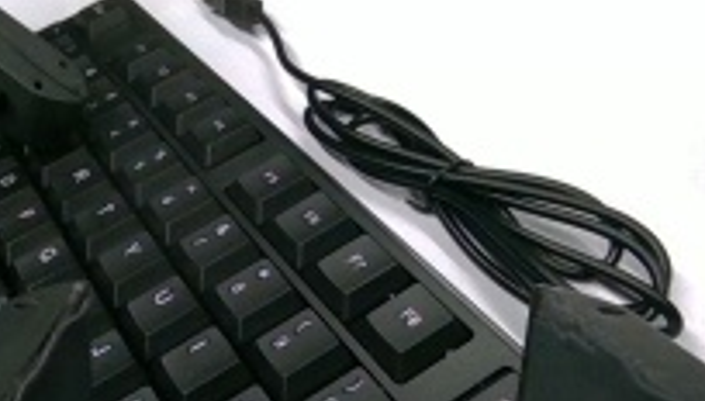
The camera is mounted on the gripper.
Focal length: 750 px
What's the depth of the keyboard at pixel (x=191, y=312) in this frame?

Around 16.5cm

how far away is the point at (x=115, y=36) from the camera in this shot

Around 26.4cm

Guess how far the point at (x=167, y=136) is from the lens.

Around 21.8cm

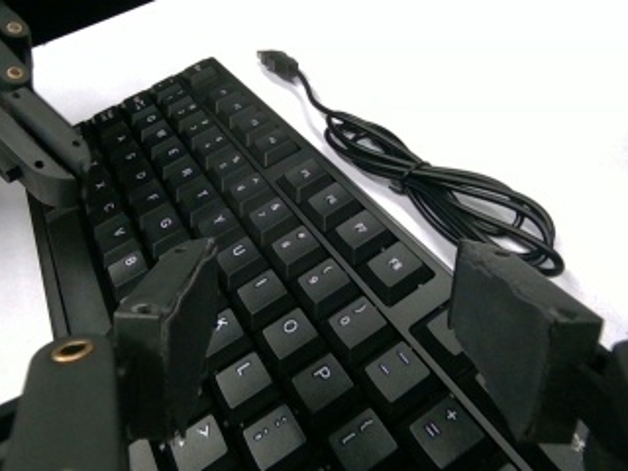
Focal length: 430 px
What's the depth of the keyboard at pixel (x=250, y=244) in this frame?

Around 15.8cm

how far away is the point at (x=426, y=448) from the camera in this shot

Around 10.7cm

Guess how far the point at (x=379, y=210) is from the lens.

Around 15.9cm

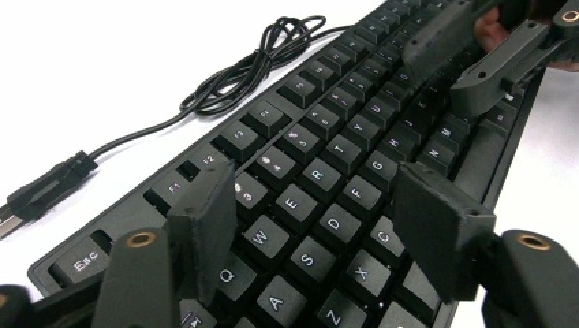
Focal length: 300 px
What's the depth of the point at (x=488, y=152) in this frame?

Around 15.7cm

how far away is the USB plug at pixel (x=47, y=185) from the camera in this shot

Around 12.7cm

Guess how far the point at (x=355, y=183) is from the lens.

Around 13.3cm

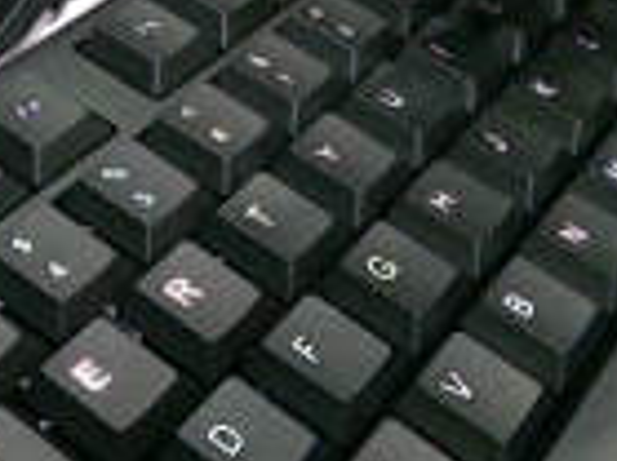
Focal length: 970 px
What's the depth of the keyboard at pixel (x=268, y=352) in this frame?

Around 13.1cm

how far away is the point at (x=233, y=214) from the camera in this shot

Around 14.5cm

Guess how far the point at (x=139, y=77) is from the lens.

Around 16.5cm

